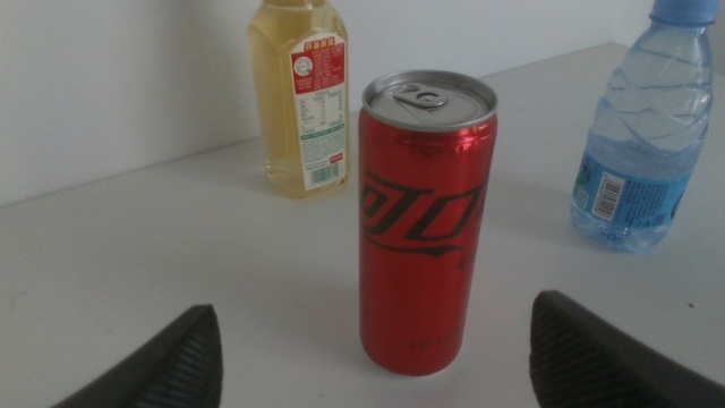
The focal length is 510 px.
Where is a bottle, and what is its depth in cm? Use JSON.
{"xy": [296, 30], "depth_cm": 33.2}
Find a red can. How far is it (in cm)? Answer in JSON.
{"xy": [428, 120], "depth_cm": 18.7}
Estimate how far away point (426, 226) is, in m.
0.204
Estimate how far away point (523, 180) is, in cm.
42.9
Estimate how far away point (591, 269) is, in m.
0.337
